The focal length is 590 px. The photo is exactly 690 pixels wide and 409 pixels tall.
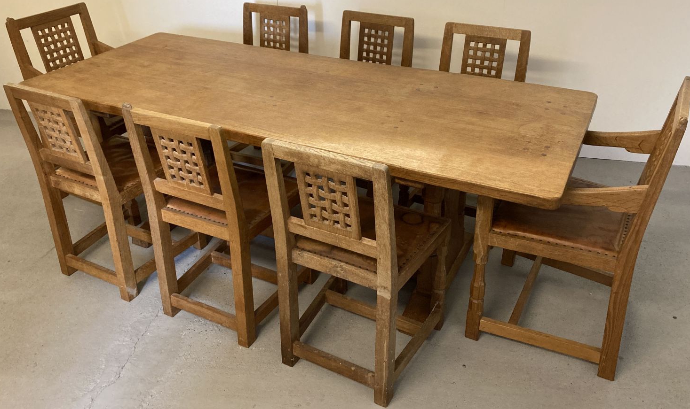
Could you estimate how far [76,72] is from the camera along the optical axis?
285 cm

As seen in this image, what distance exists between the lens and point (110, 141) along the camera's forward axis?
2902mm

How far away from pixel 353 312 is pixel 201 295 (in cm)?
73

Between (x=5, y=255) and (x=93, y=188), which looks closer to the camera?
(x=93, y=188)

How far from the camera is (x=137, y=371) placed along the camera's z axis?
7.63 feet

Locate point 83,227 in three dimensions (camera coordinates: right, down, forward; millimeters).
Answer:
(-1441, 127, 3250)

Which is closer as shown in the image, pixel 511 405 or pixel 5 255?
pixel 511 405

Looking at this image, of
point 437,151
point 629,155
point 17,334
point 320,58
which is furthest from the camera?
point 629,155

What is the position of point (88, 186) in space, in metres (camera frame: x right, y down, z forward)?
(-1.11, -0.08, 2.54)

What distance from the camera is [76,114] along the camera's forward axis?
2.25 metres

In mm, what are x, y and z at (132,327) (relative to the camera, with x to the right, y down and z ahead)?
(-917, 535, 2545)

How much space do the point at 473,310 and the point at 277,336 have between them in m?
0.81

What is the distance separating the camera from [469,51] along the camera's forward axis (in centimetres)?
298

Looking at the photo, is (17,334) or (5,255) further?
(5,255)

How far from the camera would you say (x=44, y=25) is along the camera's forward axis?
3270 mm

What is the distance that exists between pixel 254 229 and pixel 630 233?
1346 millimetres

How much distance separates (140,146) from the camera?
216 cm

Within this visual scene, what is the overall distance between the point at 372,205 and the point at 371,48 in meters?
1.95

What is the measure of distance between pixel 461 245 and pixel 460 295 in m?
0.29

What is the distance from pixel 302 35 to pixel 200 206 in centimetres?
144

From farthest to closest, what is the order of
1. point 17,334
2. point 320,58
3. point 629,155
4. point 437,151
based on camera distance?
point 629,155 > point 320,58 > point 17,334 > point 437,151

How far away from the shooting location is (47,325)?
2566 millimetres

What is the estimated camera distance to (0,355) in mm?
2422
